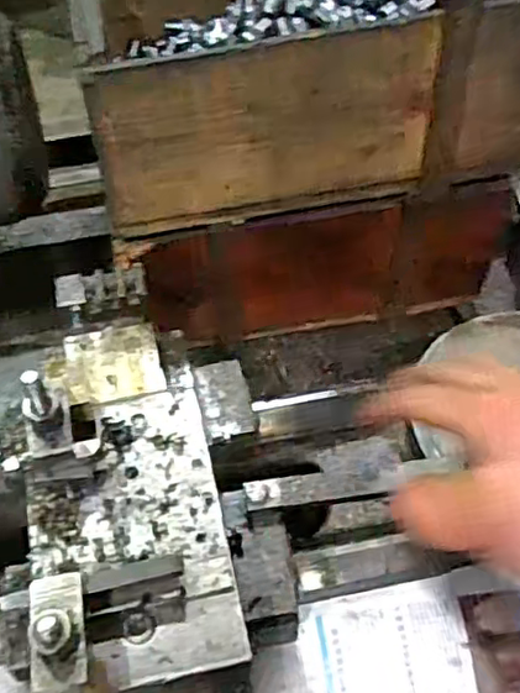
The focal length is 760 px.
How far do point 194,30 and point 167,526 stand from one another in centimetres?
45.7

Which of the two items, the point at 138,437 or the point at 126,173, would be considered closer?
the point at 138,437

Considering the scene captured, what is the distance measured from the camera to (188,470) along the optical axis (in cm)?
46.6

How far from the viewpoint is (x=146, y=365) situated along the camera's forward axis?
56.5 cm

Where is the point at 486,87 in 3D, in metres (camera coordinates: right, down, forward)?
(0.166, -0.192, 0.570)

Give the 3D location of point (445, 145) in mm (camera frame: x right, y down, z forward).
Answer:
(146, -159, 609)

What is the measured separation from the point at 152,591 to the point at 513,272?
0.582m

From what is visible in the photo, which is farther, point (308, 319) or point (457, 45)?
point (308, 319)

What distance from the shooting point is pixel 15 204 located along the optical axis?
652 millimetres

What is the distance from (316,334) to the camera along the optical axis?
74.5 cm

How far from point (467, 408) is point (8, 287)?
677 mm

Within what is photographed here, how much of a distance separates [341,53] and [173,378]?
10.29 inches

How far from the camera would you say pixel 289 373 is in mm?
755

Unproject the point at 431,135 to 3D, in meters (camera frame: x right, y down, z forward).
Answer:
(0.134, -0.165, 0.601)

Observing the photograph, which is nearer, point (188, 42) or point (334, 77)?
point (334, 77)

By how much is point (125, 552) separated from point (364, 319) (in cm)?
38.7

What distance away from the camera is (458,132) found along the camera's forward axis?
0.601 meters

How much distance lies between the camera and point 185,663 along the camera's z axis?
0.398m

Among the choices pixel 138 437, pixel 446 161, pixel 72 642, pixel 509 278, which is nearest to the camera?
pixel 72 642

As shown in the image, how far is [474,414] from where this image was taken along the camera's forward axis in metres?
0.319

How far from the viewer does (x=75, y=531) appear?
441mm

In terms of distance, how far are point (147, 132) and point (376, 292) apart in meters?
0.283

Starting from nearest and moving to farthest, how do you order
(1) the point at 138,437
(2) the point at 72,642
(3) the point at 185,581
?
1. (2) the point at 72,642
2. (3) the point at 185,581
3. (1) the point at 138,437
